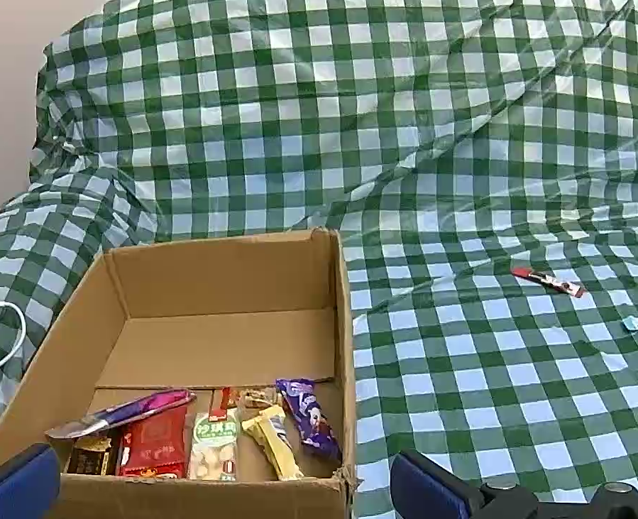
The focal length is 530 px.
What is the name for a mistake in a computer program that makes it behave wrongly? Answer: A bug.
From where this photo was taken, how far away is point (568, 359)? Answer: roughly 21.3in
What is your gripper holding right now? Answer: Nothing, it looks empty.
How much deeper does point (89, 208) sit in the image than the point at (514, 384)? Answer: roughly 7.5in
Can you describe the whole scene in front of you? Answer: An open cardboard box sits on a green and white checkered cloth, with several colourful packaged items inside it, including red, yellow and purple ones. A slim red and dark packet lies on the cloth to the right of the box. Dark blue and black gripper parts show at the bottom of the view.
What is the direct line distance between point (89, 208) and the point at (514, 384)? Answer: roughly 23.7in
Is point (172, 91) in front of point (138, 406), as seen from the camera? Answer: no
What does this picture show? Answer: It shows an open cardboard box with packaged snacks in it on a checkered cloth, seen from just behind a gripper.
